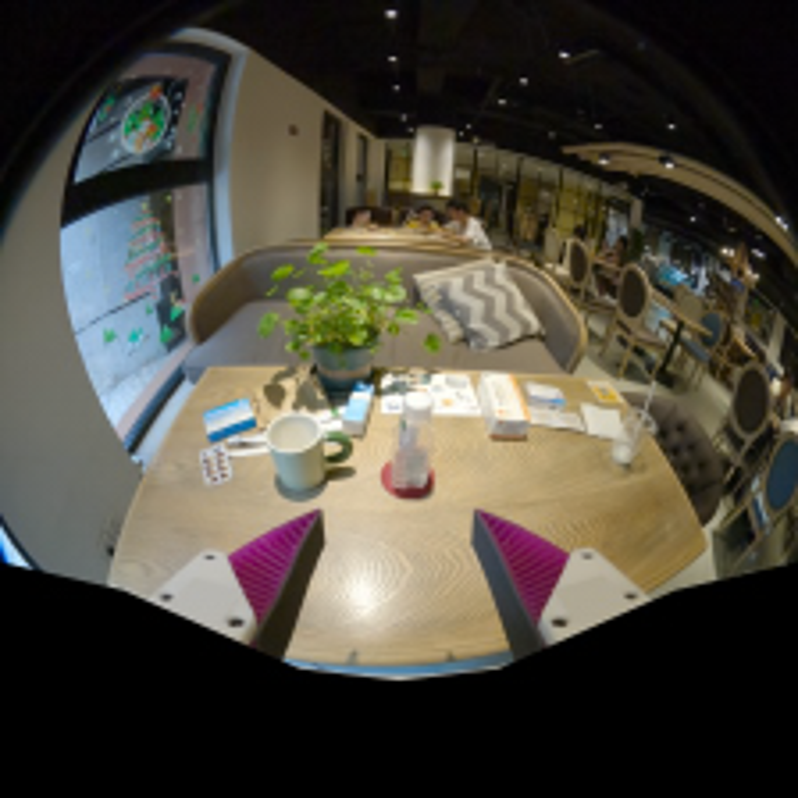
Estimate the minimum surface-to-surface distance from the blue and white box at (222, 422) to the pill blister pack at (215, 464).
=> About 16 mm.
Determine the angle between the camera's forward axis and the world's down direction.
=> About 51 degrees.
